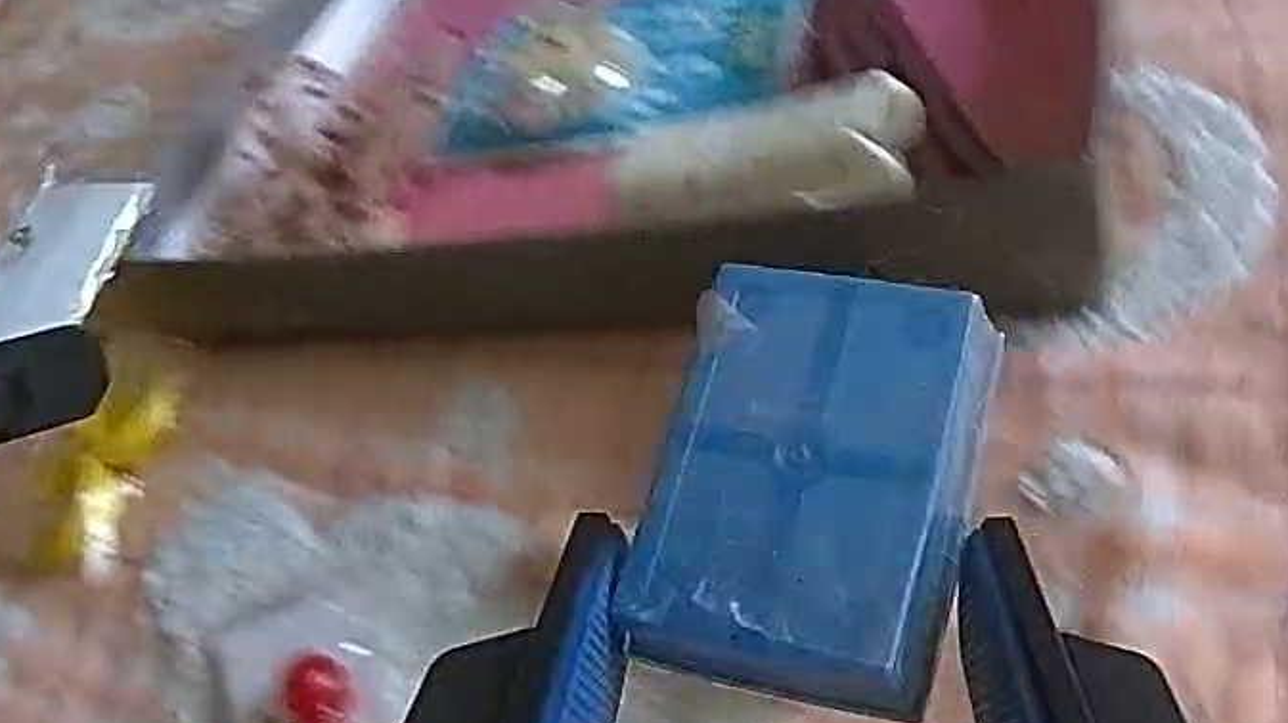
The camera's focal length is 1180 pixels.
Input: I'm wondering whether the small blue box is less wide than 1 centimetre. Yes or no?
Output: no
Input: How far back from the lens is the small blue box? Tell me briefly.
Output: 11.1 centimetres, roughly.
